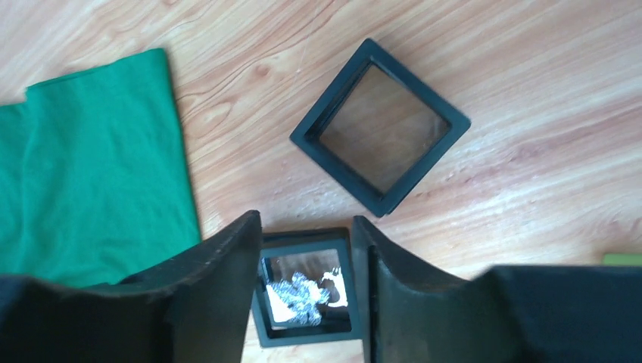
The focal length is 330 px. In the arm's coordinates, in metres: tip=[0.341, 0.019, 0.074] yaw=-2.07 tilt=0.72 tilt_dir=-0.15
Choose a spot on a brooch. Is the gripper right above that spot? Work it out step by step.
Brooch: pixel (303, 290)
Going straight down, the gripper lands at: (337, 188)
Error right in the image ≈ -0.019 m
Error up in the image ≈ -0.067 m
Image right, in the arm's axes = (cos(yaw), sin(yaw)) = (cos(-2.07), sin(-2.07)) = (-0.479, -0.878)
Image up, in the arm's axes = (-sin(yaw), cos(yaw)) = (0.878, -0.479)
Move = error right * image right + error up * image up = -0.019 * (-0.479, -0.878) + (-0.067) * (0.878, -0.479) = (-0.050, 0.049) m
Goal = tip + move = (0.341, 0.019) + (-0.050, 0.049) = (0.291, 0.068) m
Distance to move = sqrt((-0.050)^2 + 0.049^2) = 0.070 m
Lined up (within 0.02 m)? 0.070 >= 0.02, so no
